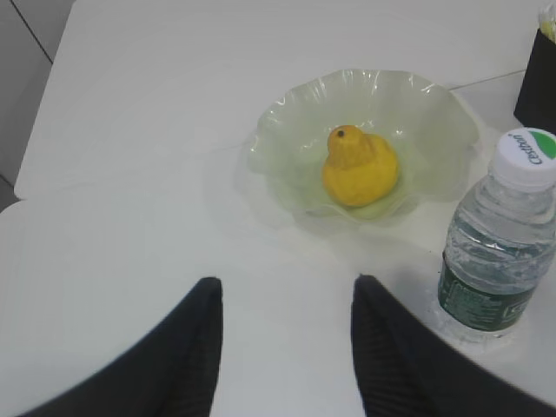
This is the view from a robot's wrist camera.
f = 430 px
Q1. Depth to the pale green plate at pixel x=396, y=104, please.
A: 13.2 inches B: 6.4 inches C: 9.2 inches D: 18.9 inches
A1. D

Q2. width of the pale green plate at pixel x=396, y=104?
A: 4.8 inches B: 8.3 inches
A2. B

Q3. What distance is there between the bottle at pixel x=500, y=241 and the pale green plate at pixel x=396, y=104?
A: 2.5 inches B: 6.5 inches C: 10.5 inches D: 4.0 inches
A3. C

